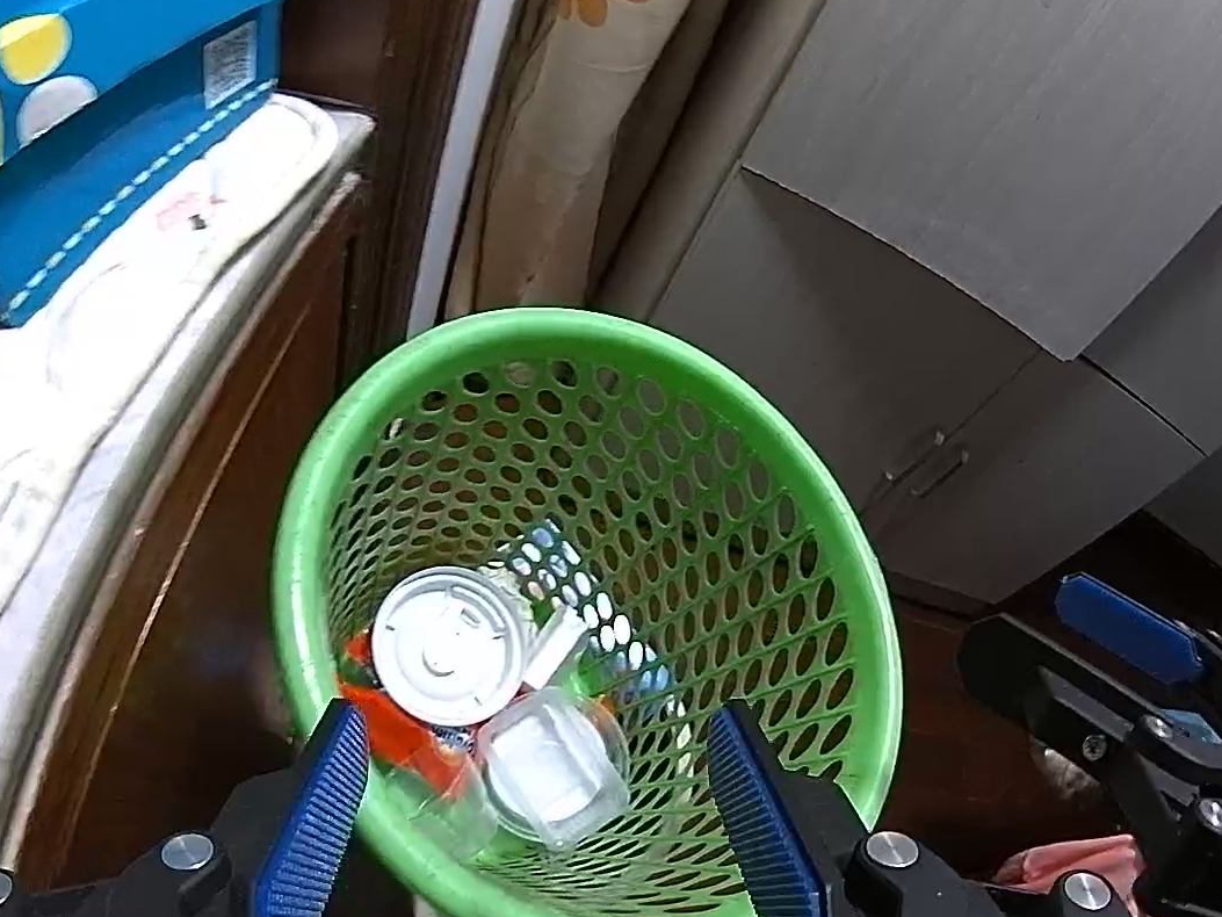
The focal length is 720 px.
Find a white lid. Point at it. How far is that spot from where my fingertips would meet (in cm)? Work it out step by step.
Where the fingertips would meet: at (530, 719), depth ≈ 13.1 cm
White lid: at (447, 632), depth ≈ 43.4 cm
Ahead = object depth − fingertip depth = 43.4 − 13.1 = 30.3 cm
Right of the fingertips ≈ -5.1 cm
Down from the fingertips ≈ 2.6 cm
Straight-line distance = √(ahead² + right² + down²) = √(30.3² + (-5.1)² + 2.6²) = 30.8 cm
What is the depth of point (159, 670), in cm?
23.7
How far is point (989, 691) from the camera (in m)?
0.126
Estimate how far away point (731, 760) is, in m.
0.108
